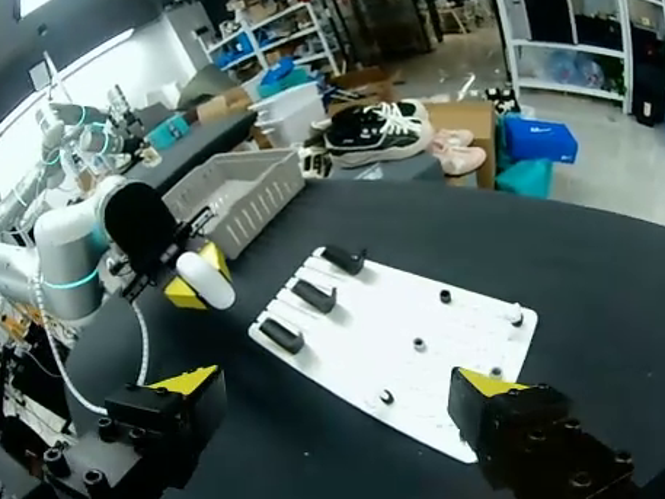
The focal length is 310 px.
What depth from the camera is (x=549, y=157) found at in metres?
1.039

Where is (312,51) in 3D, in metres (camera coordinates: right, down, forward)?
(-0.255, -2.396, 3.155)

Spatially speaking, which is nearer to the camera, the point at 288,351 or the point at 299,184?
the point at 288,351

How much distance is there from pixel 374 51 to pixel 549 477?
4426 millimetres

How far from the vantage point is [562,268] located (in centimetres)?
27.6

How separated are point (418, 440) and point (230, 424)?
0.204 meters

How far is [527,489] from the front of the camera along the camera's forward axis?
0.044m

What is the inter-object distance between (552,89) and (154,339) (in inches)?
134.08

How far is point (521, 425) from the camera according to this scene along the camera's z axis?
0.192ft

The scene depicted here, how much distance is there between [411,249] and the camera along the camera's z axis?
0.383 metres

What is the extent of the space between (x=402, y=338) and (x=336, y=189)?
33.4 centimetres

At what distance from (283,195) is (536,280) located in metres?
0.448

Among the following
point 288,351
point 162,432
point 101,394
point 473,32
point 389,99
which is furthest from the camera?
point 473,32

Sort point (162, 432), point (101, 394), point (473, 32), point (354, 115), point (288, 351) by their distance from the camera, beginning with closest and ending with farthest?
1. point (162, 432)
2. point (288, 351)
3. point (101, 394)
4. point (354, 115)
5. point (473, 32)

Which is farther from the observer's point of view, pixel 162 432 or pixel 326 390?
pixel 326 390

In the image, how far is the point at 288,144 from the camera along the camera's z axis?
180.0 cm

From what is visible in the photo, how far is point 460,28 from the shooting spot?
13.094ft

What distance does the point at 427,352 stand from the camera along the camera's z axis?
270mm

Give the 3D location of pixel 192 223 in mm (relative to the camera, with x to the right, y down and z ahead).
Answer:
(-151, -29, 307)

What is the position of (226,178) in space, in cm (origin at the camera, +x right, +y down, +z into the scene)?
(-29.0, -19.6, 79.1)

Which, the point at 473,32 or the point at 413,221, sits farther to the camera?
the point at 473,32

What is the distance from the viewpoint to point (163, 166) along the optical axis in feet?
4.611

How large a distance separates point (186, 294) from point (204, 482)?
21.8 cm
